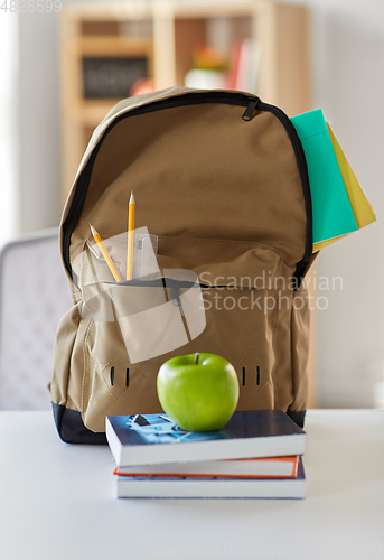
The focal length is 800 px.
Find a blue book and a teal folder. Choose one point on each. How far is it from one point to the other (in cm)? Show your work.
Blue book: pixel (206, 444), depth ≈ 78.2 cm
Teal folder: pixel (324, 178), depth ≈ 97.4 cm
Gap across the image ≈ 31.7 cm
Depth gap = 97.4 - 78.2 = 19.2 cm
Straight-line distance = sqrt(gap across the image^2 + depth gap^2) = sqrt(31.7^2 + 19.2^2) = 37.1 cm
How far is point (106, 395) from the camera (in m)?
0.914
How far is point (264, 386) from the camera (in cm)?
92.8
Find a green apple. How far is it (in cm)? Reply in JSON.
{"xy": [198, 391], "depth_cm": 78.7}
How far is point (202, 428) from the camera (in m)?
0.802
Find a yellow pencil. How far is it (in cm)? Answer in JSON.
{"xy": [130, 236], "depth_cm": 92.0}
